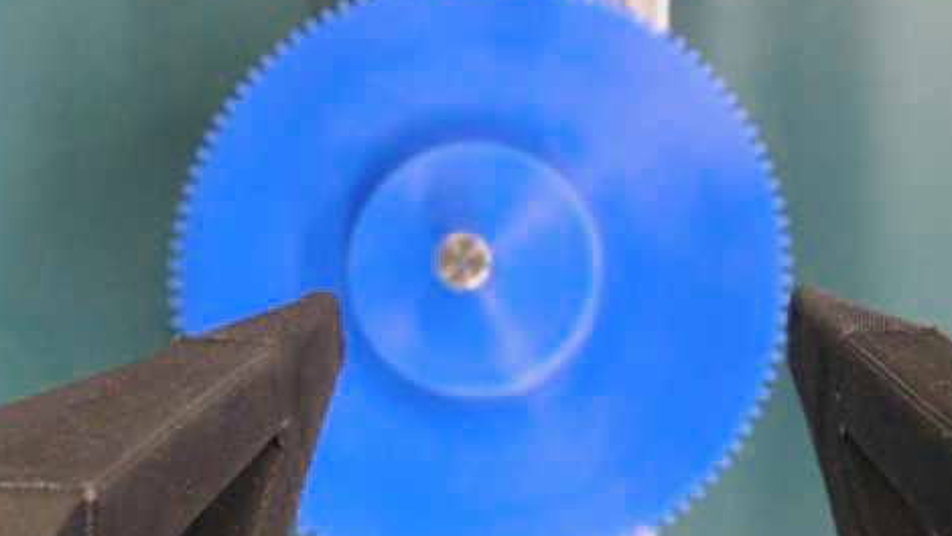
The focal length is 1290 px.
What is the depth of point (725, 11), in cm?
37.1
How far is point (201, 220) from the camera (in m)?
0.312
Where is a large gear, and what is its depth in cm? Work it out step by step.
Location: (528, 189)
Endpoints: (332, 11), (649, 526)
Size in the image = √((649 − 332)² + (526 − 11)²) = 605 px
True size ≈ 14.7 cm
Depth = focal length × true size / size in the image = 1290 × 14.7 / 605 = 31.3 cm
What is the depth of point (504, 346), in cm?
30.1
